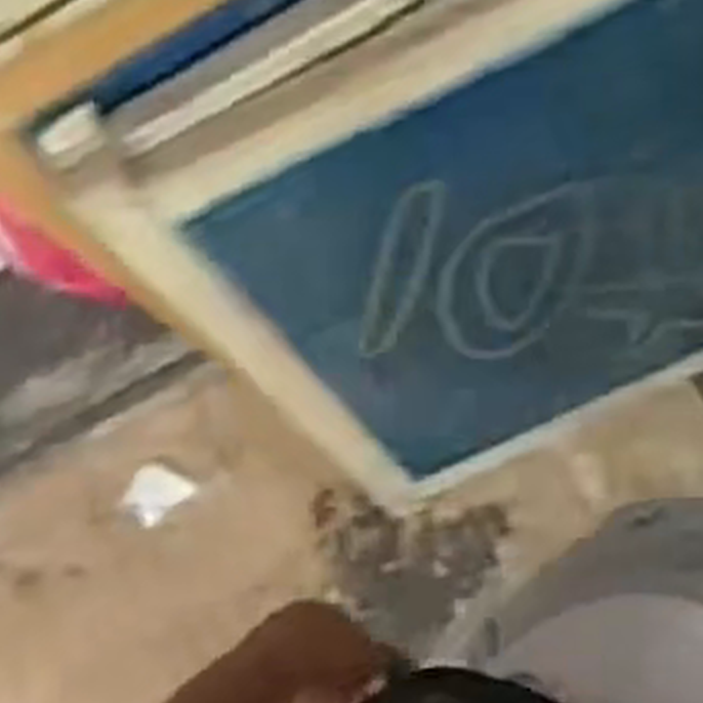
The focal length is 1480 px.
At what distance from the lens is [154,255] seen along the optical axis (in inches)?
38.73

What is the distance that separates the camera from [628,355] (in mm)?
1364

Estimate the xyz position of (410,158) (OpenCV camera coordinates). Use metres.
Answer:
(0.040, -0.129, 0.992)

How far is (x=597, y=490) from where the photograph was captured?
145.6cm

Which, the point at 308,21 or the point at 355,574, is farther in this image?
the point at 355,574

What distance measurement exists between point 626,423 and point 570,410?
0.193 feet

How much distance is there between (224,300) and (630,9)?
0.341 m

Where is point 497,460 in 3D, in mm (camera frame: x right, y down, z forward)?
(141, 106, 1426)

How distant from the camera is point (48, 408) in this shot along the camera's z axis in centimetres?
153.4

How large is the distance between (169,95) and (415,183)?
0.191 metres

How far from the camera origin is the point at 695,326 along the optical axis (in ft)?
4.419

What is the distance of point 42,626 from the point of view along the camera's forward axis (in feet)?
5.246

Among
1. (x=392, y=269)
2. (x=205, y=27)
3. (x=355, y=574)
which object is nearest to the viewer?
(x=205, y=27)

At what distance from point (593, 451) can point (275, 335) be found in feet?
1.518

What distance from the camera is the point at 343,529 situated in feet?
4.962

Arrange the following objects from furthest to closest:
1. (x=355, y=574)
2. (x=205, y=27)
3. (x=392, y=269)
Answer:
1. (x=355, y=574)
2. (x=392, y=269)
3. (x=205, y=27)

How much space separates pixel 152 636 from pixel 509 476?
43.9cm

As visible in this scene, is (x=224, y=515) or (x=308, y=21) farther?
(x=224, y=515)

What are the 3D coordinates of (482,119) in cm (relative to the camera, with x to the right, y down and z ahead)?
(8.7, -15.4, 98.3)

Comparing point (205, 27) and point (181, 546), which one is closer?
point (205, 27)

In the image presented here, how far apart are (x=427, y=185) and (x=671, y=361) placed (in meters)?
0.481

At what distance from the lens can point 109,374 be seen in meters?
1.518

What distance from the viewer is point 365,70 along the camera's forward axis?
0.928 metres
